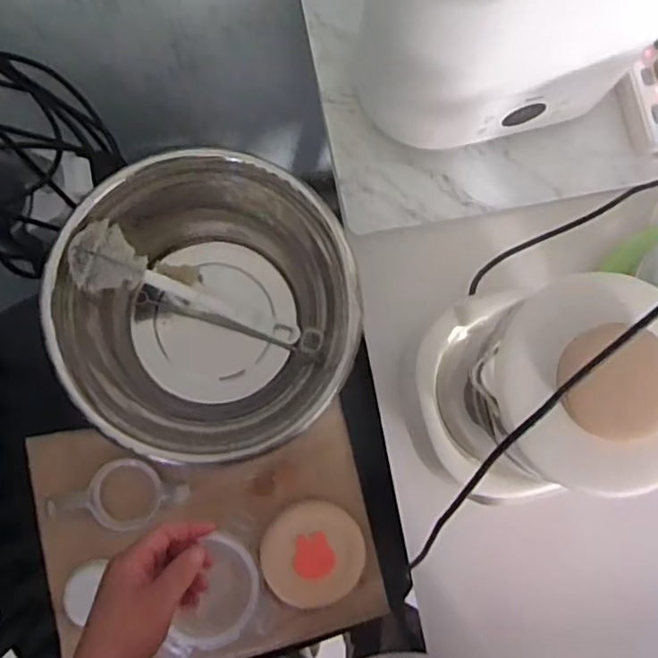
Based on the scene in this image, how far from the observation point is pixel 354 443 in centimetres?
62.4

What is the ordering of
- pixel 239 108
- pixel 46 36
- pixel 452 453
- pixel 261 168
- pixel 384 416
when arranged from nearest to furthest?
pixel 452 453 < pixel 261 168 < pixel 384 416 < pixel 46 36 < pixel 239 108

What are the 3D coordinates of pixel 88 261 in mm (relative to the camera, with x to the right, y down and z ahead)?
(-204, -57, 515)

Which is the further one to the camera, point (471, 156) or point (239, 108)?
point (239, 108)

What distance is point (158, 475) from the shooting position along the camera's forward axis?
0.598m

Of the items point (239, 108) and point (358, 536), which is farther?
point (239, 108)

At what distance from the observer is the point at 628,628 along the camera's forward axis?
550mm

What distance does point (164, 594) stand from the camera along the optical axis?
16.08 inches

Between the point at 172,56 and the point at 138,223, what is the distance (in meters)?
0.248

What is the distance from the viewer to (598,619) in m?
0.559

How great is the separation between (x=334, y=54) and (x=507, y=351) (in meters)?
0.428

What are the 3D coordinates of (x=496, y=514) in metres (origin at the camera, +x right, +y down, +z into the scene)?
(0.165, 0.183, 0.597)

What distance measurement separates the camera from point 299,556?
0.591 metres

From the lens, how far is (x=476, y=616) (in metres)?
0.579

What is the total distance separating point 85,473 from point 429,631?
37.1 cm

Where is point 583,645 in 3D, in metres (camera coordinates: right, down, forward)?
(0.233, 0.290, 0.556)

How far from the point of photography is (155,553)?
43.1 cm

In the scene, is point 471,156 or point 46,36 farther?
point 46,36

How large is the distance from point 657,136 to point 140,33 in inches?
23.83

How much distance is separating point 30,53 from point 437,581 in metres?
0.759

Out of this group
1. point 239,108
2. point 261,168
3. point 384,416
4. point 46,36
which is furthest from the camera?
point 239,108

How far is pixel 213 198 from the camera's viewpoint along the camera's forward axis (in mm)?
608

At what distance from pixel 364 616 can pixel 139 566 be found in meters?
0.277
